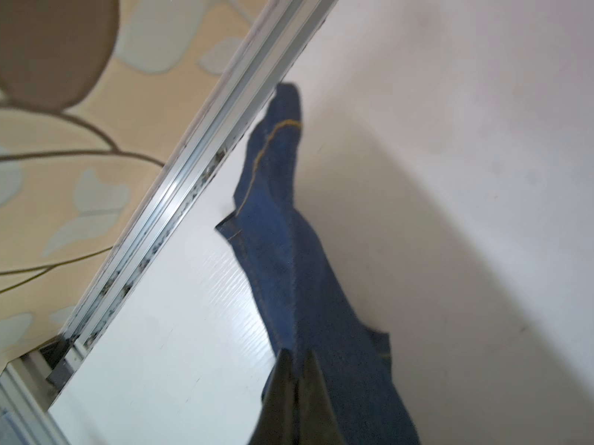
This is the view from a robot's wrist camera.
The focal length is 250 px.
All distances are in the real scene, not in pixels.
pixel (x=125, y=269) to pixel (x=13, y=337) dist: 0.165 meters.
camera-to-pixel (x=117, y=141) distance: 0.210 meters.
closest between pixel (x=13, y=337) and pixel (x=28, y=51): Pixel (x=28, y=51).
